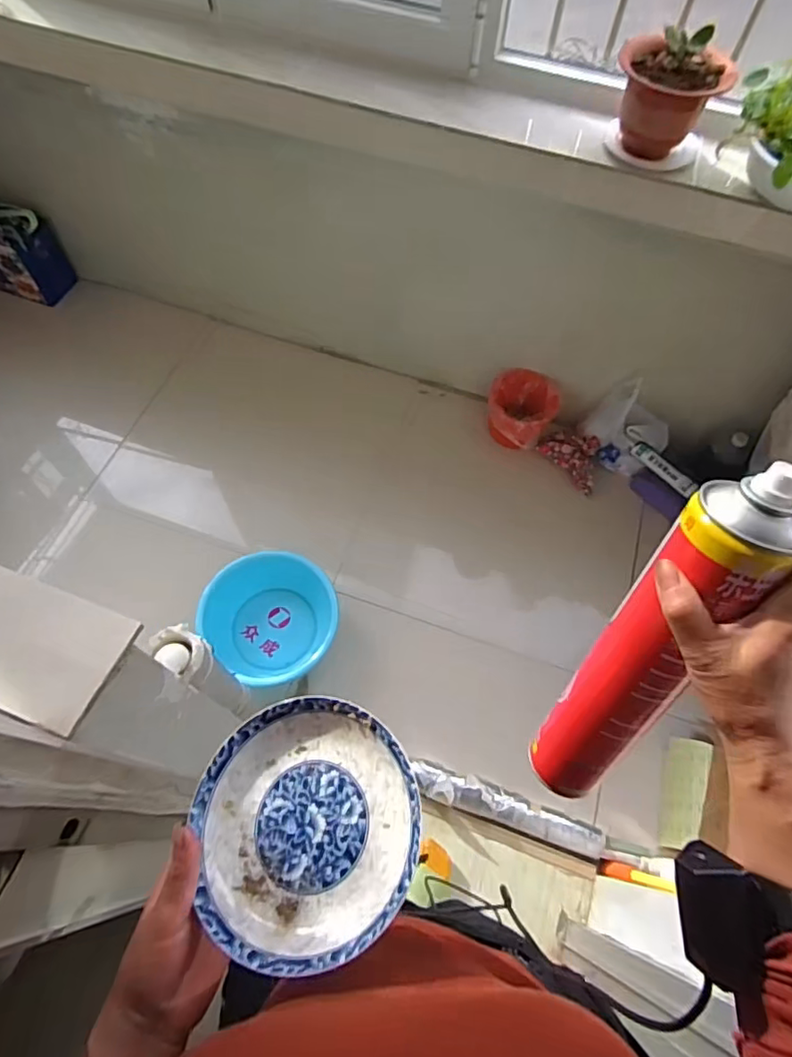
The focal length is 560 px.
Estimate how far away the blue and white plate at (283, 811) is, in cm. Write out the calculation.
Opposite edges: (304, 697), (304, 978)
Real span ≈ 18.2 cm
Span in the image = 978 − 697 = 281 px
Depth = focal length × real span ÷ span in the image = 560 × 18.2 ÷ 281 = 36.3 cm
